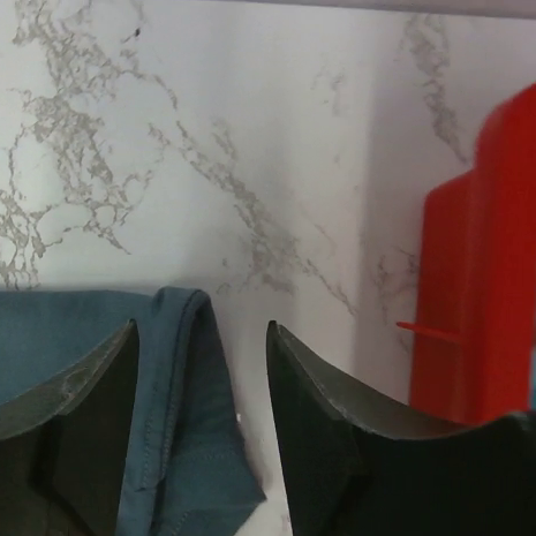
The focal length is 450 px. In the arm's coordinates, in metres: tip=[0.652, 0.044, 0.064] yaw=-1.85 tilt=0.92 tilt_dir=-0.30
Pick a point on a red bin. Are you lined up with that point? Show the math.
Red bin: at (485, 262)
Spot straight below the gripper: (198, 330)
Offset right in the picture: about 0.076 m
Offset up in the picture: about 0.022 m
Picture right, in the arm's axes = (cos(yaw), sin(yaw)) = (cos(-1.85), sin(-1.85)) = (-0.276, -0.961)
Picture up, in the arm's axes = (-sin(yaw), cos(yaw)) = (0.961, -0.276)
Move = offset right * picture right + offset up * picture up = 0.076 * (-0.276, -0.961) + 0.022 * (0.961, -0.276) = (0.000, -0.079) m
New position = tip + move = (0.652, 0.044) + (0.000, -0.079) = (0.652, -0.035) m
Distance to move = sqrt(0.000^2 + (-0.079)^2) = 0.079 m
Lined up (within 0.02 m)? 0.079 >= 0.02, so no
